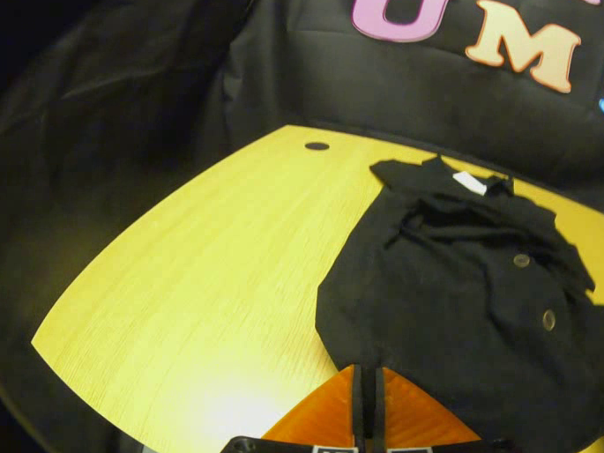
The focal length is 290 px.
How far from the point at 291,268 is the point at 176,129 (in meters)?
0.641

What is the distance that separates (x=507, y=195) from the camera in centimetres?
34.6

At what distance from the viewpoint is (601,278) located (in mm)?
219

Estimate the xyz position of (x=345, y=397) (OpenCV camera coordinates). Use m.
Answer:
(0.014, 0.083, 0.098)

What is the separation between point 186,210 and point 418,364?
33.2cm

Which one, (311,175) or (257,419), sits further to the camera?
(311,175)

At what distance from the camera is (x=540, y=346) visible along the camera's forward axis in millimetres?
145

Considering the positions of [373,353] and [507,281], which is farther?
[507,281]

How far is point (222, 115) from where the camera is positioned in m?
0.848

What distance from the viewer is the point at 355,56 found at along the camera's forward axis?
0.681m

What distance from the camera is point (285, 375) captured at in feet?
0.572

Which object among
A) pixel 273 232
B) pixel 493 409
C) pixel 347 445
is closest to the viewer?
pixel 347 445

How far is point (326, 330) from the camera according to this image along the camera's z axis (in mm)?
193

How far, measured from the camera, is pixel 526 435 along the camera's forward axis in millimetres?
91

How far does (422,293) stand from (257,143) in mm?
490

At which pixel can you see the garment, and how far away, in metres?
[463,312], 0.202 metres

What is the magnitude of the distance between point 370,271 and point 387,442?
0.199 metres

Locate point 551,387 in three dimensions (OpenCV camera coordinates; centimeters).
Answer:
(18.9, 14.6, 11.7)
